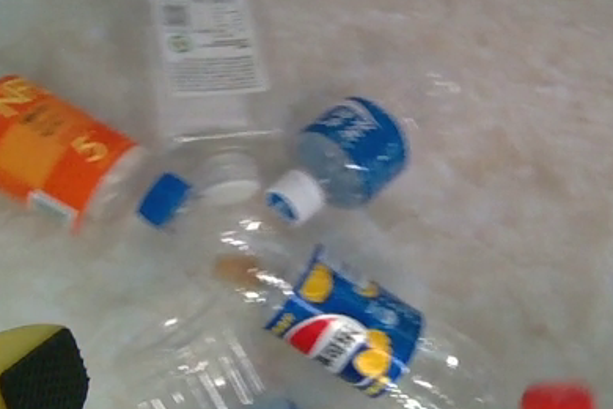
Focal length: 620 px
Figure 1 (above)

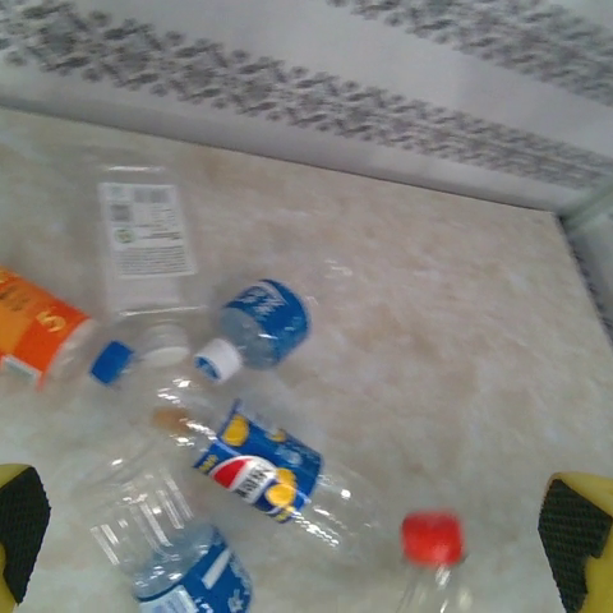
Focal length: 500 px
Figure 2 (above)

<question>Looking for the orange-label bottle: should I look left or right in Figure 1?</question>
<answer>left</answer>
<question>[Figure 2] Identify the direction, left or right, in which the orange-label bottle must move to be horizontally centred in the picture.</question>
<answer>right</answer>
